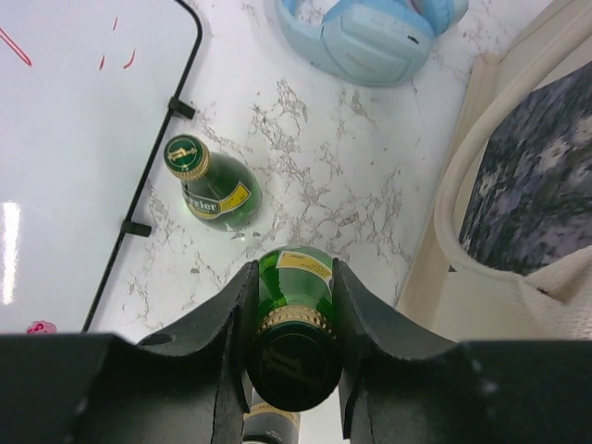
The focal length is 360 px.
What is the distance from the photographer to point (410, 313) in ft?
1.268

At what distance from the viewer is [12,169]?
1.021ft

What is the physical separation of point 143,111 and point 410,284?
34.0 centimetres

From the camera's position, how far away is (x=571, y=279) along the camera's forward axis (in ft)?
0.432

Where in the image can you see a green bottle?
(294, 365)

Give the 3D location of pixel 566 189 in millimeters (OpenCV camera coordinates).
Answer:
(156, -20, 210)

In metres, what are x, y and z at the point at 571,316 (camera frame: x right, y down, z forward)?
(0.094, 0.032, 0.125)

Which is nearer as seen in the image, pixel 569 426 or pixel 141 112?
pixel 569 426

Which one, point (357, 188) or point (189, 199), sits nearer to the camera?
point (189, 199)

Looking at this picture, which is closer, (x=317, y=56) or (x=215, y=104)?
(x=317, y=56)

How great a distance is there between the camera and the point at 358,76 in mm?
399

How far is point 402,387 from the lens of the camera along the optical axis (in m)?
0.031

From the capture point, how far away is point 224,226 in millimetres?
338

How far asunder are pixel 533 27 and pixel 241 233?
369mm

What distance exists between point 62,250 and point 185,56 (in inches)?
9.53

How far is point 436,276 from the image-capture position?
1.261ft

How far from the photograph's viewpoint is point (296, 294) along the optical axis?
10.6 centimetres

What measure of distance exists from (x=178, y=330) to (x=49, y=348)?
4.3cm
